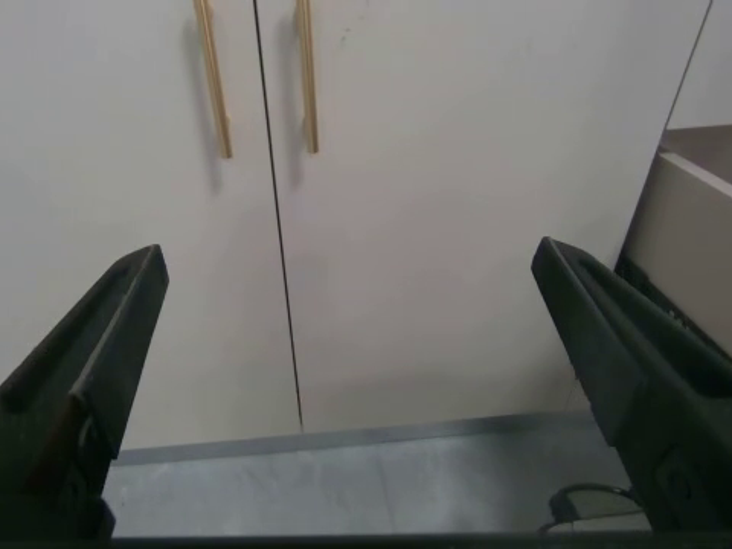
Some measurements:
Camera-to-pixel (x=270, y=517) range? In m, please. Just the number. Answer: 0.713
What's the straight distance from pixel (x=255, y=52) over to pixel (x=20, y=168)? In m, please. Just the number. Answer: 0.240
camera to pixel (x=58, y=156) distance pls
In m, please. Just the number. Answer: 0.424
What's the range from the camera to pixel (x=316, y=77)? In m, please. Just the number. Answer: 0.425
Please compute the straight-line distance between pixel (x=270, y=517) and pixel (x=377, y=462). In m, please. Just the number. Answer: 0.180
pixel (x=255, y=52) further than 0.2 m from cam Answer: Yes.
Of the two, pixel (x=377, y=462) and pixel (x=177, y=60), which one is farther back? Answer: pixel (x=377, y=462)
